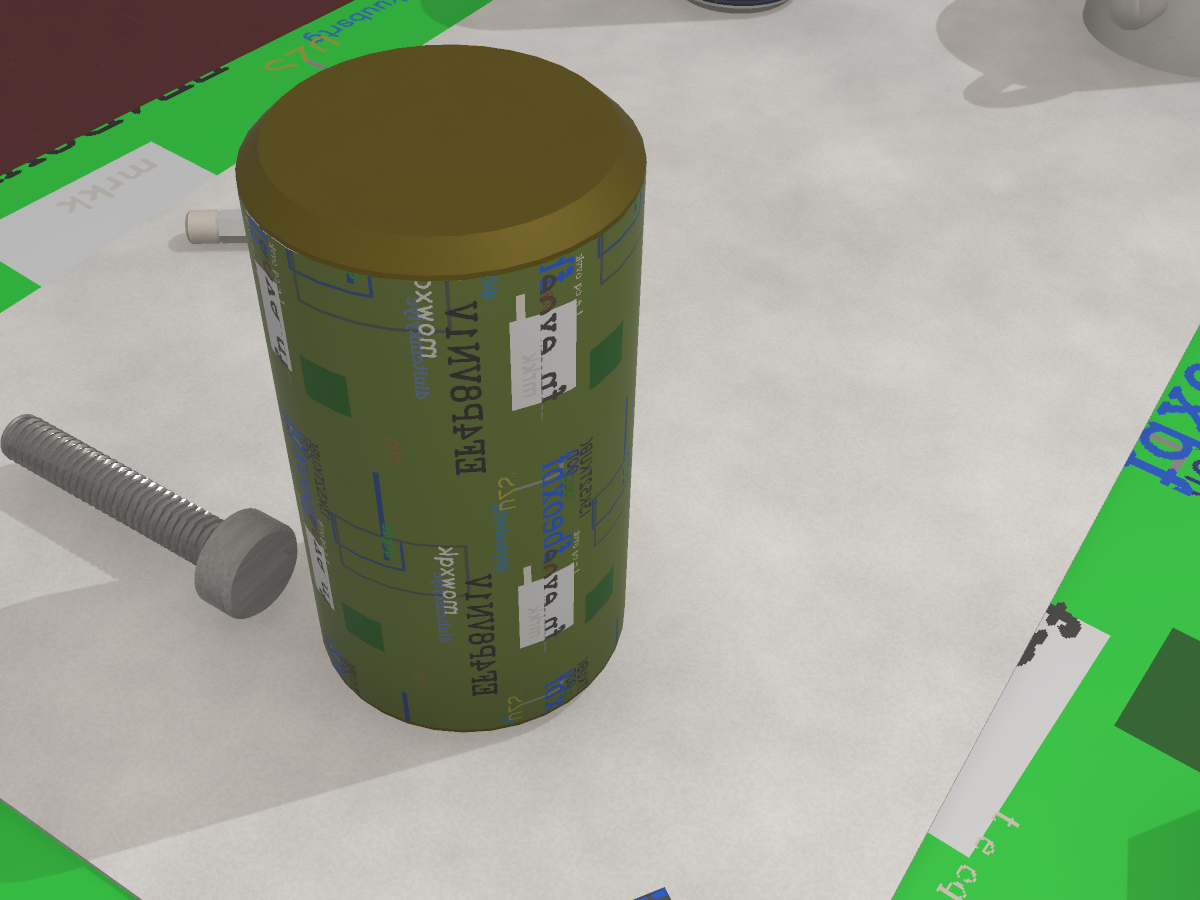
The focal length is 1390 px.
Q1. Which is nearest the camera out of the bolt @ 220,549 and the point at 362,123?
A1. point at 362,123

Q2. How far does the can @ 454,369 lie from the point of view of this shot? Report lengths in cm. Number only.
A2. 21.3

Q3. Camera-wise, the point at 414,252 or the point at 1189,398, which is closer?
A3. point at 414,252

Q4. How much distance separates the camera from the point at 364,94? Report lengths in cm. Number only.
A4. 23.0

